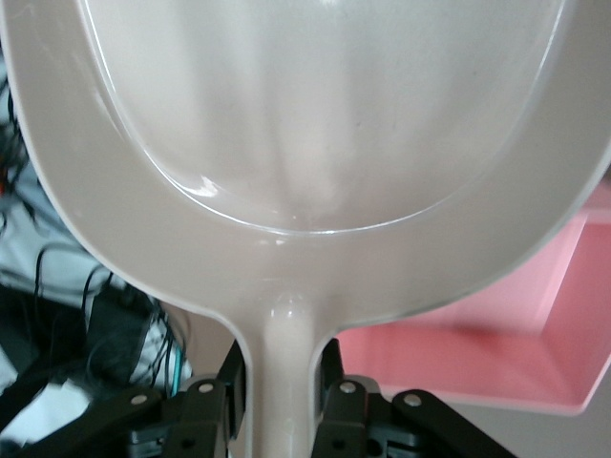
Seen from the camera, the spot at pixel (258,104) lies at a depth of 0.181 meters.
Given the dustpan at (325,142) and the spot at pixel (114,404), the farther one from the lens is the dustpan at (325,142).
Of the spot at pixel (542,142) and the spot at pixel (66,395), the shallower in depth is the spot at pixel (542,142).
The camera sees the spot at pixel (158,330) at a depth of 0.584 meters.
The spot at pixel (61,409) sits 0.631 meters from the camera.
